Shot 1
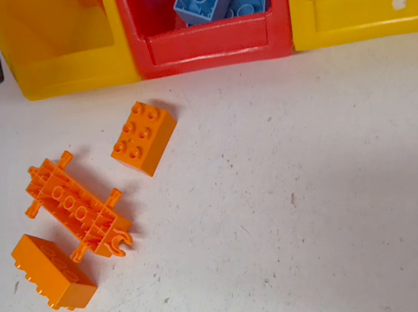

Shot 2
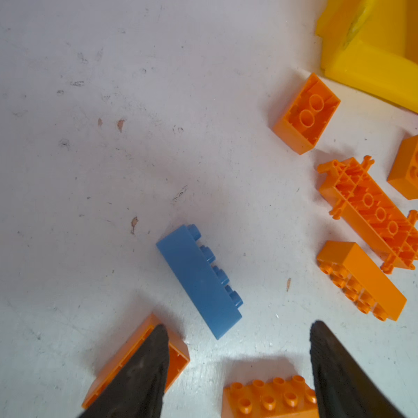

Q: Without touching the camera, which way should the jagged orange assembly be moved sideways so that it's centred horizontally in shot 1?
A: right
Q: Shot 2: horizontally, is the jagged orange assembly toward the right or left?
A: right
